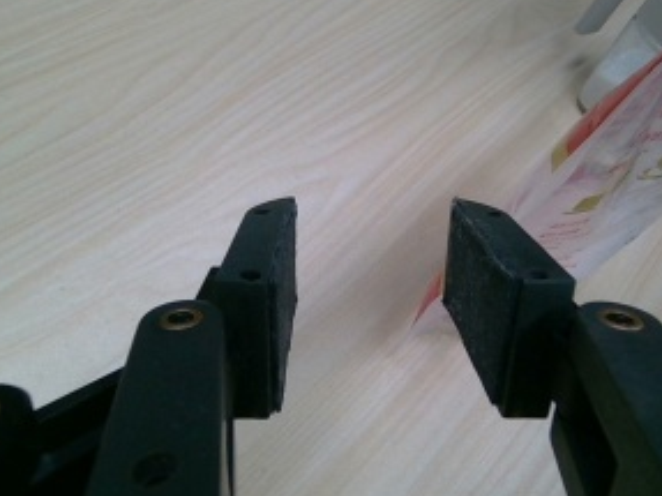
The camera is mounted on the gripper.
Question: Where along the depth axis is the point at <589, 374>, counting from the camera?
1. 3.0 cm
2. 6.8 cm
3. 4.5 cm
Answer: 2

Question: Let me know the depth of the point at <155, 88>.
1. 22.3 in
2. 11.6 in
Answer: 2

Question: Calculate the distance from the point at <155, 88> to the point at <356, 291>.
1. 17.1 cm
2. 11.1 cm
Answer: 1

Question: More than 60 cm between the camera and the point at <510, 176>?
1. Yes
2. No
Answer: 2

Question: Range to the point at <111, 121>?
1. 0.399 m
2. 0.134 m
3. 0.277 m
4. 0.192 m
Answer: 3

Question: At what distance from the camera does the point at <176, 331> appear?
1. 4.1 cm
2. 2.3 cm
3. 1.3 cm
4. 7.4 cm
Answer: 4

